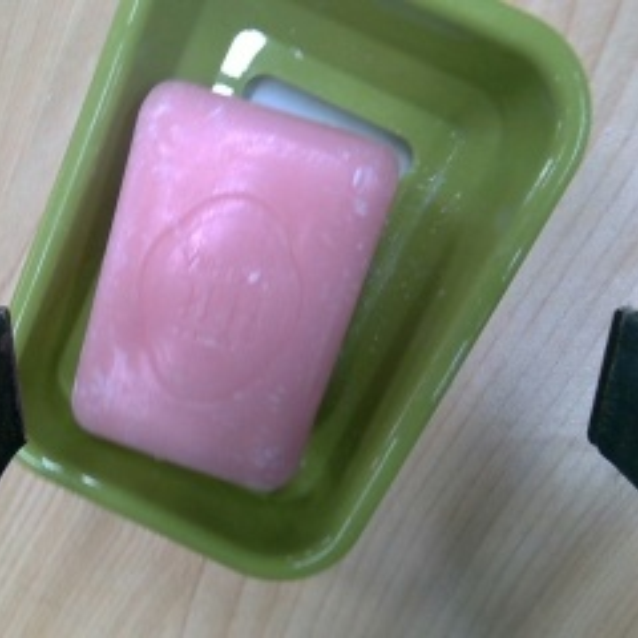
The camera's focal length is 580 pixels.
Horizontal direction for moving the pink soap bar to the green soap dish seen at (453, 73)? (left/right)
right

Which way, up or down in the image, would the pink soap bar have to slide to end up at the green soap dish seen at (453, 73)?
up

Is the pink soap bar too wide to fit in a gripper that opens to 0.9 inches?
yes

